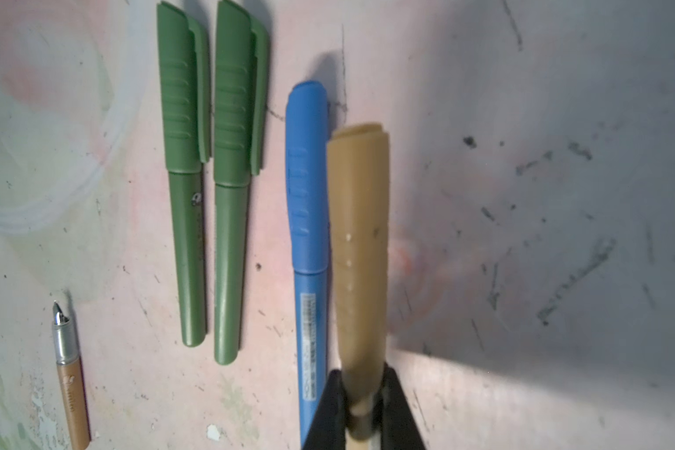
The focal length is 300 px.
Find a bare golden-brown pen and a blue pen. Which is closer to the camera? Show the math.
Bare golden-brown pen: pixel (362, 307), depth ≈ 7.0 cm
Blue pen: pixel (306, 126), depth ≈ 9.4 cm
Comparison: 7.0 < 9.4
Closer to the camera: bare golden-brown pen
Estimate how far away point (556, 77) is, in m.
0.075
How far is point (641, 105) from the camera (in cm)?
6.9
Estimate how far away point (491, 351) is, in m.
0.094
